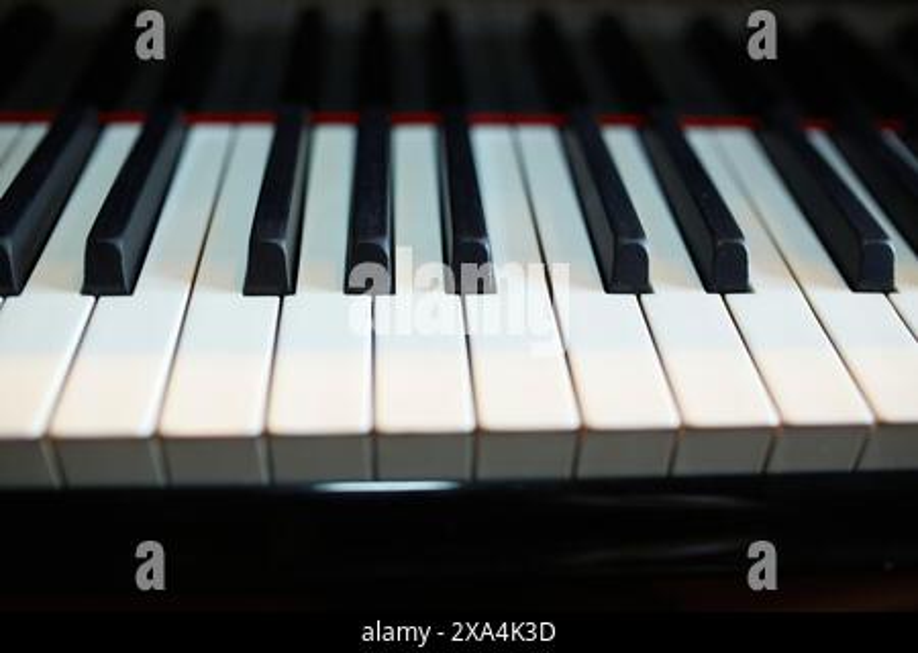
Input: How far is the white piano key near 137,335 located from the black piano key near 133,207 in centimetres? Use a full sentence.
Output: As the crow flies, the white piano key near 137,335 to the black piano key near 133,207 is 5.3 cm.
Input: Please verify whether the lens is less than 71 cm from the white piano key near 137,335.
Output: Yes.
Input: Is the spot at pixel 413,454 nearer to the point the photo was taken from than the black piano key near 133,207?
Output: Yes.
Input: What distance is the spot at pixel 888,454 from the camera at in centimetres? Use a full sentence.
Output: The depth of the spot at pixel 888,454 is 40.5 cm.
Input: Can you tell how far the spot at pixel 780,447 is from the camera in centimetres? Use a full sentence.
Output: The distance from the camera to the spot at pixel 780,447 comes out to 40.1 cm.
